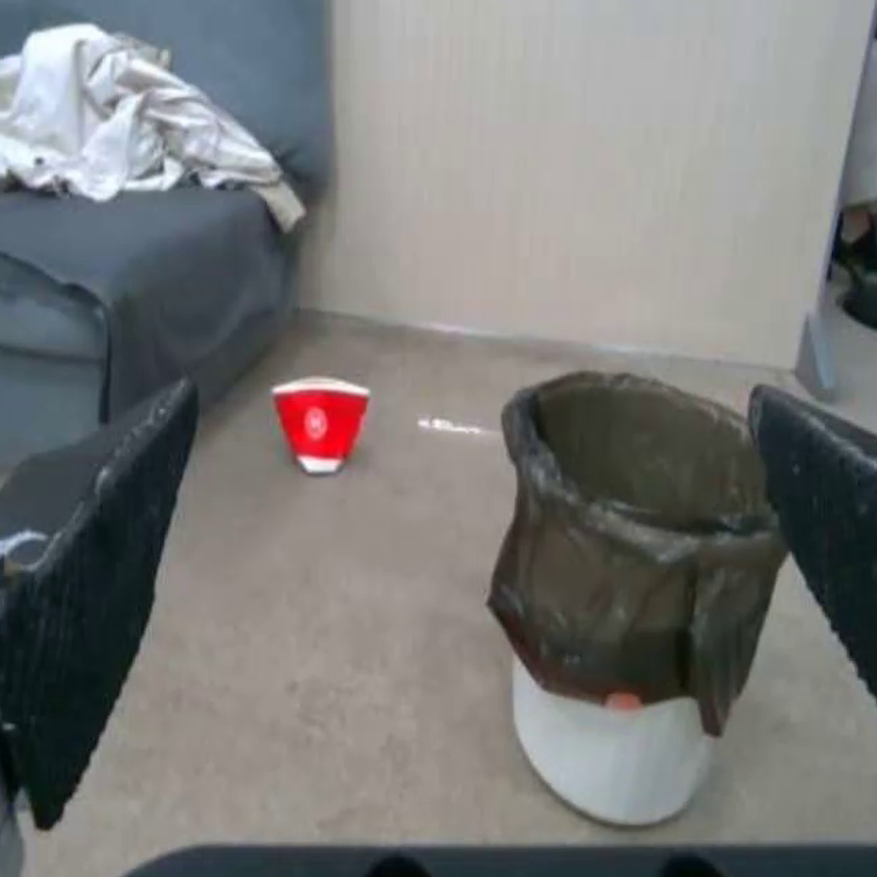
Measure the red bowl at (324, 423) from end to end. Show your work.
True size ≈ 13.1 cm
Opposite edges: (283, 435), (367, 411)
Size in the image = √((367 − 283)² + (435 − 411)²) = 87 px
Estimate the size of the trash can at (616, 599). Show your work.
True size ≈ 23.1 cm
Opposite edges: (489, 589), (767, 612)
Size in the image = √((767 − 489)² + (612 − 589)²) = 279 px
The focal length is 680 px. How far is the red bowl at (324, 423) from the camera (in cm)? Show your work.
Depth = focal length × true size ÷ size in the image = 680 × 13.1 ÷ 87 = 102.4 cm
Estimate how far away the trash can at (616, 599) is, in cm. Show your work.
Depth = focal length × true size ÷ size in the image = 680 × 23.1 ÷ 279 = 56.3 cm
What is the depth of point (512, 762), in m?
0.633
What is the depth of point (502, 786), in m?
0.612
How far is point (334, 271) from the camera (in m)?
1.589
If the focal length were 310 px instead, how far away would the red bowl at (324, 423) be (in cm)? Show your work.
Depth = focal length × true size ÷ size in the image = 310 × 13.1 ÷ 87 = 46.7 cm
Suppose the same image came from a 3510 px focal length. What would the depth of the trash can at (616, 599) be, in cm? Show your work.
Depth = focal length × true size ÷ size in the image = 3510 × 23.1 ÷ 279 = 290.6 cm
